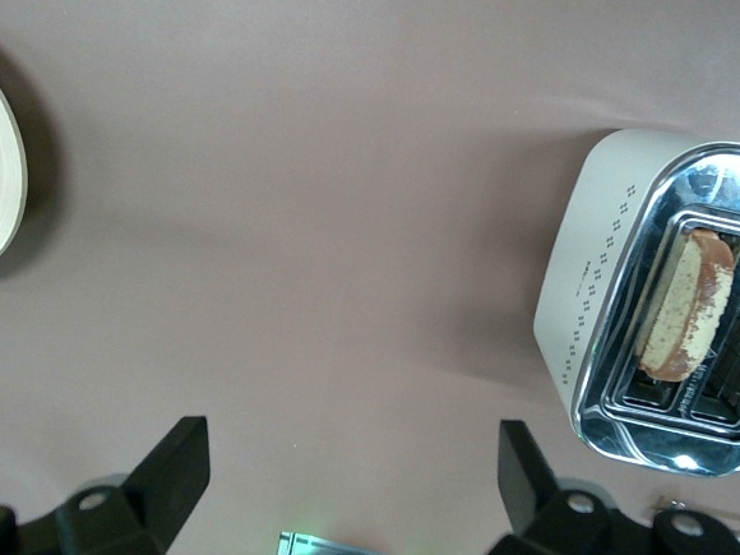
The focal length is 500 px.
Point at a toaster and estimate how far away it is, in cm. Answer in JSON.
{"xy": [592, 301], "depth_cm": 37.6}
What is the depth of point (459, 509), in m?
0.621
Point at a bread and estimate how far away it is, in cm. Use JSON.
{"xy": [681, 306], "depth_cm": 31.3}
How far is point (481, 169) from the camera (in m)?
0.497
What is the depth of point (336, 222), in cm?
52.5
